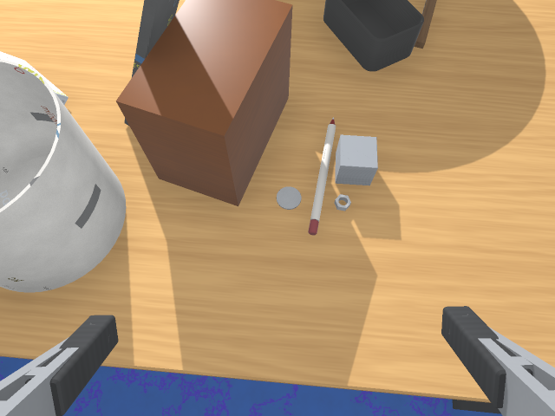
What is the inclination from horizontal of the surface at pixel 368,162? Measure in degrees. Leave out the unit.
1

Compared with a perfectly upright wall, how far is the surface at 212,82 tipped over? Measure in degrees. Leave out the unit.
90

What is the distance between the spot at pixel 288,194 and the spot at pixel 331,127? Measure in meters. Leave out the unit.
0.08

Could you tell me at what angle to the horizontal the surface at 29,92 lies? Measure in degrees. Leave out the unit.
90

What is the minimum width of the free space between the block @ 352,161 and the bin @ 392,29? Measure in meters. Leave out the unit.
0.11

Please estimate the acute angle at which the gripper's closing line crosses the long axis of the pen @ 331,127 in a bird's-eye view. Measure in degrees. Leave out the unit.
77

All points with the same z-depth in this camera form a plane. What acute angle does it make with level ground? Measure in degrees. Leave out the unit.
25

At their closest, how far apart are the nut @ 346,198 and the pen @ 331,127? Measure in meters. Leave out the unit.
0.01

